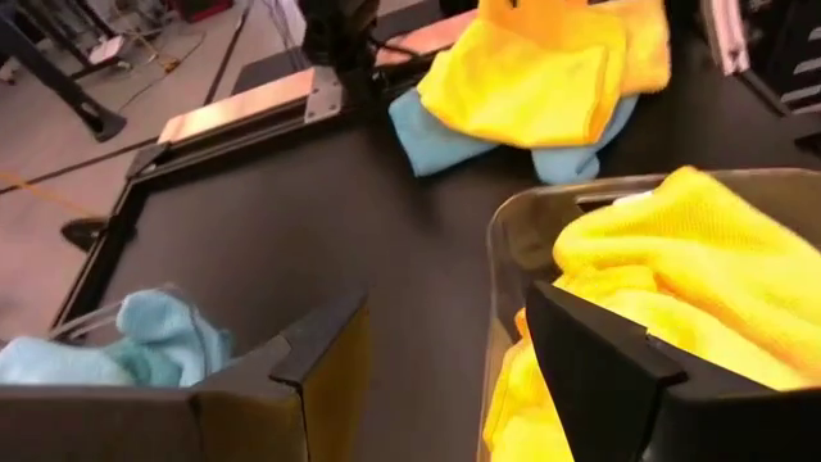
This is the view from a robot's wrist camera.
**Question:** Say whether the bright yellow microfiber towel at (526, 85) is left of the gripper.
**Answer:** Nope

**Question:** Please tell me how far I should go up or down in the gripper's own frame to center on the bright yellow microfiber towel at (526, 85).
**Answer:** 55 millimeters up

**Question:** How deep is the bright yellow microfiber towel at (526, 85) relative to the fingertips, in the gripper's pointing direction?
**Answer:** 310 millimeters

